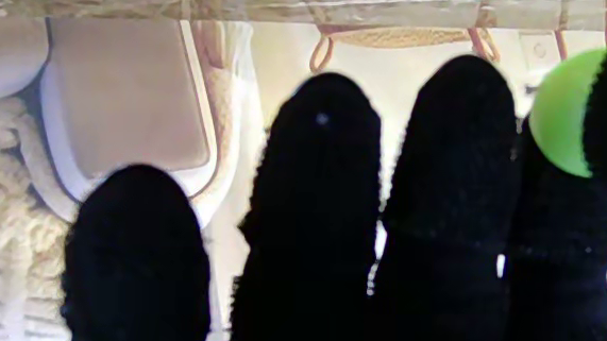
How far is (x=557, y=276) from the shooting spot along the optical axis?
0.338 feet

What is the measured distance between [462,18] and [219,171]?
270 mm

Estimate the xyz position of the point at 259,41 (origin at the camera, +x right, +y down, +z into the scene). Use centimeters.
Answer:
(-3.0, -9.5, 46.2)

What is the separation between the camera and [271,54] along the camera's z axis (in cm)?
46.4

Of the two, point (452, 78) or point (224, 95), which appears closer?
point (452, 78)

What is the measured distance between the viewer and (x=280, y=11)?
16.75 inches

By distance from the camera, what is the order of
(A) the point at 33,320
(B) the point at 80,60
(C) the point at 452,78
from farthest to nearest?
(B) the point at 80,60 > (A) the point at 33,320 > (C) the point at 452,78

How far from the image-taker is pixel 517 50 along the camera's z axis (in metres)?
0.606

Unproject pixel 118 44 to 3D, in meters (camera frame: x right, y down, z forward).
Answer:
(-0.123, -0.083, 0.423)

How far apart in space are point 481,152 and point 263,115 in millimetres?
369

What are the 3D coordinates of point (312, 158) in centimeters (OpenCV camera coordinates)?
(0.2, -0.2, 9.2)

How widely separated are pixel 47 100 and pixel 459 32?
1.203 feet

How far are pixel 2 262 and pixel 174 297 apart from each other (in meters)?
0.319

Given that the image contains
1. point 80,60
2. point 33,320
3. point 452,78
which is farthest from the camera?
point 80,60

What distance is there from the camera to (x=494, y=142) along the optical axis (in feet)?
0.294

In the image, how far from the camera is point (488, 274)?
0.295 ft

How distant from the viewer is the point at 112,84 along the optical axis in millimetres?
416

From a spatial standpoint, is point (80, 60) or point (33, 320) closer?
point (33, 320)

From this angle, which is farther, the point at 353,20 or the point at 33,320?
the point at 353,20

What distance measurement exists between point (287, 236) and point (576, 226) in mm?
54

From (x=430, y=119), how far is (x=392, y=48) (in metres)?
0.445

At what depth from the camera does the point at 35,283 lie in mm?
361

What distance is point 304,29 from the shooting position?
48.0 cm
